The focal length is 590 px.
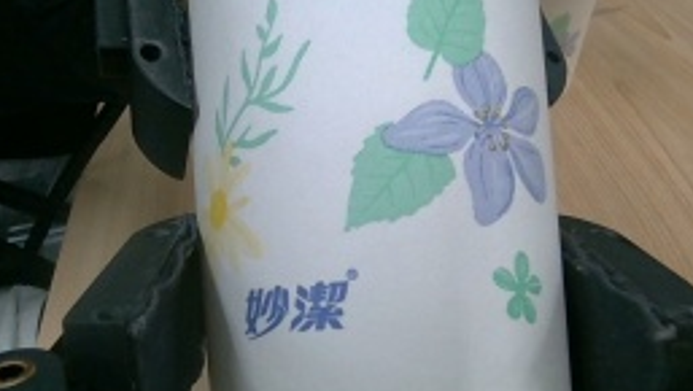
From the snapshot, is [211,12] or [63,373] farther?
[211,12]

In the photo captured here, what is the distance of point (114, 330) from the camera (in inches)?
2.45

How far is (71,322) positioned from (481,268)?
0.160 feet

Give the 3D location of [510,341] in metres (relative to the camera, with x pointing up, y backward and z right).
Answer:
(-0.018, -0.074, 0.021)

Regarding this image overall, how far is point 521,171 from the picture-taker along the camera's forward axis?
79mm

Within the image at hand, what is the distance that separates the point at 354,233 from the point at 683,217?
27.0 centimetres

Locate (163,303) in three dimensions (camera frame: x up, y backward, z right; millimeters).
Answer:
(-13, -70, -23)

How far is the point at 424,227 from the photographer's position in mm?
73

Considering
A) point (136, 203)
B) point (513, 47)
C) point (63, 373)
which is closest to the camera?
point (63, 373)

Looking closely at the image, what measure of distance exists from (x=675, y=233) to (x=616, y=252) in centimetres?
23.1

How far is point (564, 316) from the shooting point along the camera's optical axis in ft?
0.271

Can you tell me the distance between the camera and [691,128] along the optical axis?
33.6 centimetres

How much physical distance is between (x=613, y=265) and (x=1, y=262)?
410mm

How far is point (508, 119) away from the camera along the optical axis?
7.9 cm

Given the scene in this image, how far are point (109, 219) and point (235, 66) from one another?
29.4 centimetres

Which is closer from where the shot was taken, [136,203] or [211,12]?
[211,12]

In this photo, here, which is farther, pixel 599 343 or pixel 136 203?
pixel 136 203

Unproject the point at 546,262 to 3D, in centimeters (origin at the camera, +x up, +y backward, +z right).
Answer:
(-0.9, -8.0, 2.7)

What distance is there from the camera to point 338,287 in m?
0.072

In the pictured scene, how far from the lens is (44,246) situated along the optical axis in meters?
0.396

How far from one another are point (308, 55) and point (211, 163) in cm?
2.1

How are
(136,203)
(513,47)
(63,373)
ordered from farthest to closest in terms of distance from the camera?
1. (136,203)
2. (513,47)
3. (63,373)

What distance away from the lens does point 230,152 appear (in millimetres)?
81
